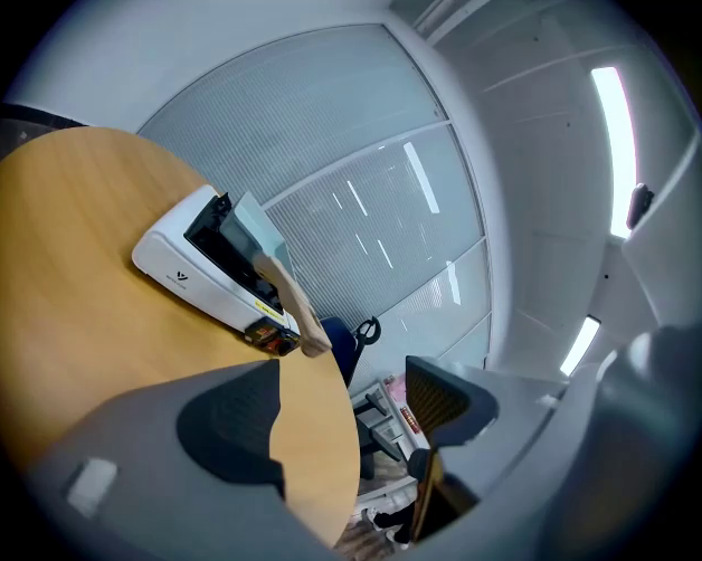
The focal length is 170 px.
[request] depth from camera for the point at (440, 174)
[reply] About 104.5 cm.
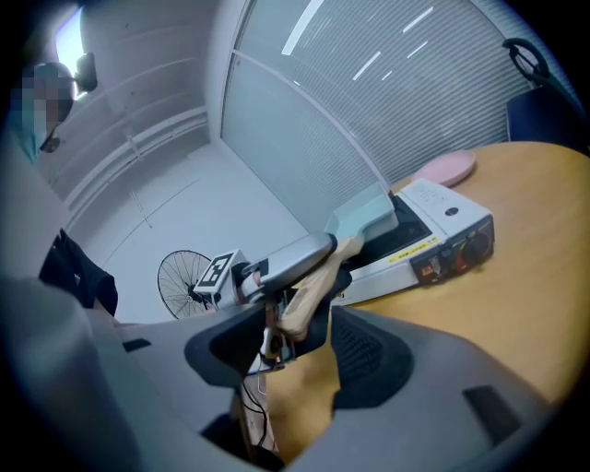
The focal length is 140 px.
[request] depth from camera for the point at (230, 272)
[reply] About 14.5 cm.
